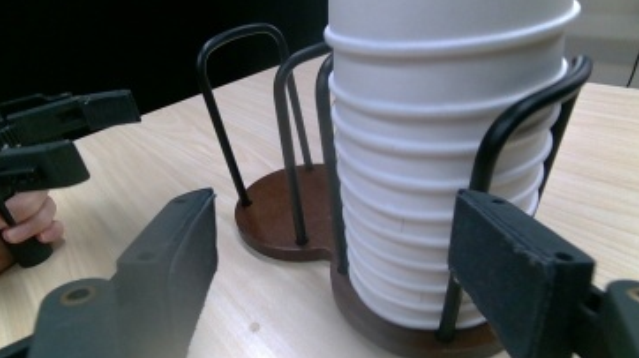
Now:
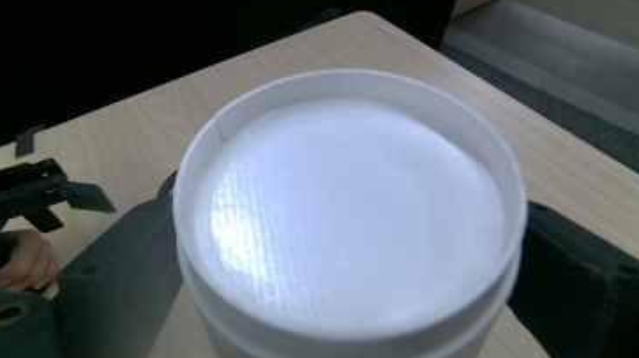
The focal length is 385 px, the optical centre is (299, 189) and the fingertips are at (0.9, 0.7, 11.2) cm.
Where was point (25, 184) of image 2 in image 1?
[42, 105]
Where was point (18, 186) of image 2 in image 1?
[35, 107]
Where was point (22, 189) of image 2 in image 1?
[39, 108]
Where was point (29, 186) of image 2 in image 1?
[46, 106]
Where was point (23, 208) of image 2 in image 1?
[39, 133]
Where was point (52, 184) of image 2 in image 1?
[71, 101]
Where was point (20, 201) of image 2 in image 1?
[36, 122]
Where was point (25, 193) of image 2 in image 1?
[43, 109]
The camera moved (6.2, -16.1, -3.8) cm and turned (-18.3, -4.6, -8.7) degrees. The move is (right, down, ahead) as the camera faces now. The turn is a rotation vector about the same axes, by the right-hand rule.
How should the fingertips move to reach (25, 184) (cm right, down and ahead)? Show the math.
Same point in image 1: (42, 105)
Lens distortion: small
Without the rotation = (42, 105) rotated by (18.3, 4.6, 8.7) degrees = (77, -72)
Parallax in y = -72 - 184 = -256 px
Pixels from centre = -72 - 189 = -261 px
Depth = (focal length · move down - pixels from centre · move ahead) / parallax = (385 · (-16.1) - (-261) · (-3.8)) / (-256) = (-6198.5 - 991.8) / (-256) = -7190.3 / (-256) = 28.1 cm
Right of the camera ≈ -20.2 cm
Down from the camera ≈ -0.4 cm
From the fingertips = (right, down, depth) - fingertips = (-20.2, -0.4, 28.1) - (0.9, 0.7, 11.2) = (-21.1, -1.1, 16.9) cm
Would the fingertips close on that exact spot? no
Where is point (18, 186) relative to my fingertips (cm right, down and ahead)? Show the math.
Same point in image 1: (35, 107)
Lens distortion: small
Without the rotation = (35, 107) rotated by (18.3, 4.6, 8.7) degrees = (70, -70)
Parallax in y = -70 - 186 = -256 px
Pixels from centre = -70 - 189 = -259 px
Depth = (focal length · move down - pixels from centre · move ahead) / parallax = (385 · (-16.1) - (-259) · (-3.8)) / (-256) = (-6198.5 - 984.2) / (-256) = -7182.7 / (-256) = 28.1 cm
Right of the camera ≈ -20.8 cm
Down from the camera ≈ -0.3 cm
From the fingertips = (right, down, depth) - fingertips = (-20.8, -0.3, 28.1) - (0.9, 0.7, 11.2) = (-21.7, -1.0, 16.9) cm
Would the fingertips close on that exact spot? no
